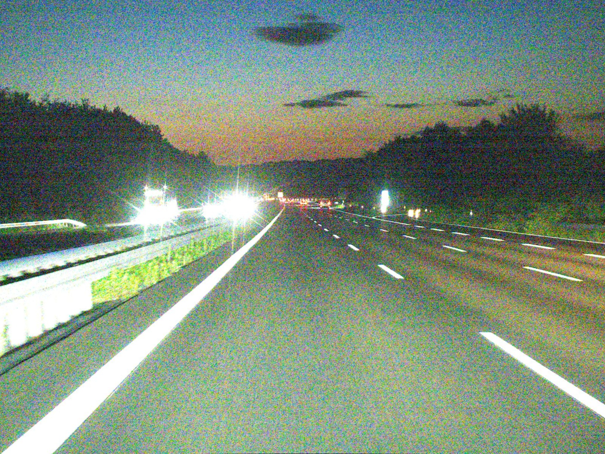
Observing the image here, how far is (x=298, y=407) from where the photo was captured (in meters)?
10.0

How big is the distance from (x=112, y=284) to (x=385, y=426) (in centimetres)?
1262

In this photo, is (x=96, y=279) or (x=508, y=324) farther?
(x=96, y=279)

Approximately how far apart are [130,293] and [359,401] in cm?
1192

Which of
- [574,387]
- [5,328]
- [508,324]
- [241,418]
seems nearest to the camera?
[241,418]

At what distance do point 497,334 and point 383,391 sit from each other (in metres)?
5.36

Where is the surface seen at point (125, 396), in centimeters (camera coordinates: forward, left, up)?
(1033, 141, -134)

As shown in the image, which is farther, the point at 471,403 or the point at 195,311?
the point at 195,311

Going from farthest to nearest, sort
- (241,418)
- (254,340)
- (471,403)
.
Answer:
(254,340) → (471,403) → (241,418)

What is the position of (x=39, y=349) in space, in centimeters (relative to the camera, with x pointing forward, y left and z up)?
(1376, 279, -129)

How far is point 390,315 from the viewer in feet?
60.0

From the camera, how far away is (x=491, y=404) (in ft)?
33.0

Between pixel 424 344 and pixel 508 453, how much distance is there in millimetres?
6348

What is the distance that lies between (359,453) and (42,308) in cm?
857

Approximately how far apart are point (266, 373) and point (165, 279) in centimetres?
1389

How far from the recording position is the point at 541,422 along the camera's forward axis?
9.33 meters

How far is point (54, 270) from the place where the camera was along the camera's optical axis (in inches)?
680

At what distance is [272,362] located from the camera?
1271cm

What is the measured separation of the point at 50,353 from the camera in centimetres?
1387

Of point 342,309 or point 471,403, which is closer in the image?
point 471,403

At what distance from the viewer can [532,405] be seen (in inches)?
398

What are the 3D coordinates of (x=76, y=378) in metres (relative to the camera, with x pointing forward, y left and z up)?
(11.42, 1.99, -1.33)

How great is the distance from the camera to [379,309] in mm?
19107
